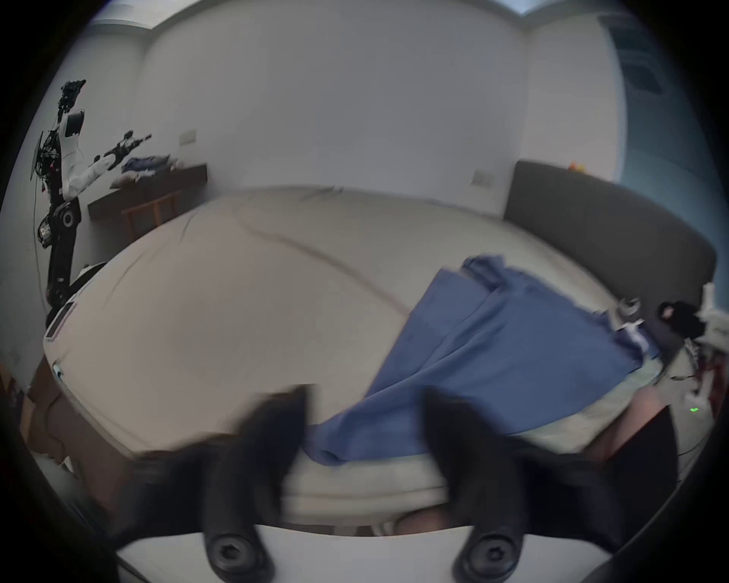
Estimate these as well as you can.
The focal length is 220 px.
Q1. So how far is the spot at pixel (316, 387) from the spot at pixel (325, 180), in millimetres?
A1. Roughly 1354 millimeters

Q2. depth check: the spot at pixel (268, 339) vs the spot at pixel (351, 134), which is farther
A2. The spot at pixel (351, 134)

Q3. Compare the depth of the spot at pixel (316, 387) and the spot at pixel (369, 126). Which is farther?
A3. The spot at pixel (369, 126)

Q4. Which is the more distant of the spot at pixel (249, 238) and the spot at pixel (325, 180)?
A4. The spot at pixel (325, 180)

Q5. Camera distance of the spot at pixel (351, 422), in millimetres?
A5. Roughly 146 millimeters

